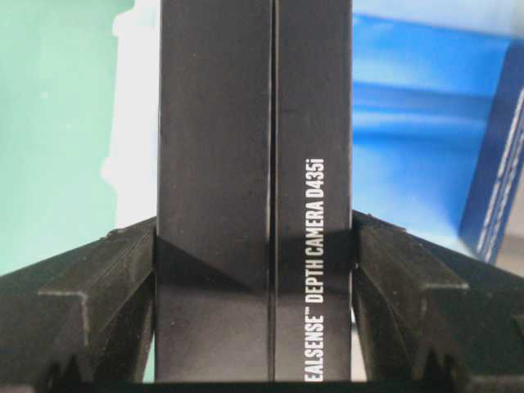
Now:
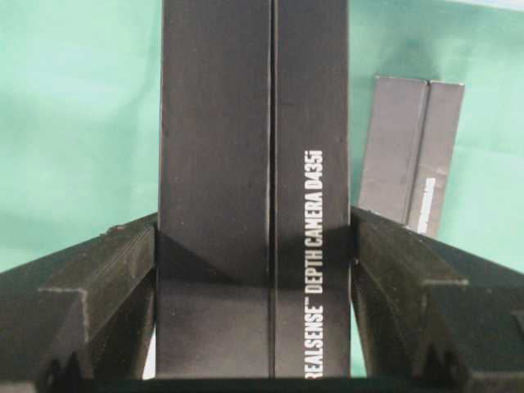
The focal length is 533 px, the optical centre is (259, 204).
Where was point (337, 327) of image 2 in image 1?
moved
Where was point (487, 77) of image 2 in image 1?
hidden
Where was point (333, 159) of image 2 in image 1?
moved
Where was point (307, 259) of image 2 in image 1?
moved
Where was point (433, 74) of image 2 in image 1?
hidden
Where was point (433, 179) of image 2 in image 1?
out of view
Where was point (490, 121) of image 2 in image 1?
hidden
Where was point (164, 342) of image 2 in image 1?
moved
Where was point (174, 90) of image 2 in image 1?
moved
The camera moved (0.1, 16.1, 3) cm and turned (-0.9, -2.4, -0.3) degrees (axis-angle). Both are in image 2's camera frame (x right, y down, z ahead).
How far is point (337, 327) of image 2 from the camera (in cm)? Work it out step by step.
In image 1: it moved, so can't triangulate
Estimated depth ≈ 14.2 cm
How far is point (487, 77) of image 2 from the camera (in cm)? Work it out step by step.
In image 1: hidden, so can't triangulate
Estimated depth ≈ 40.4 cm
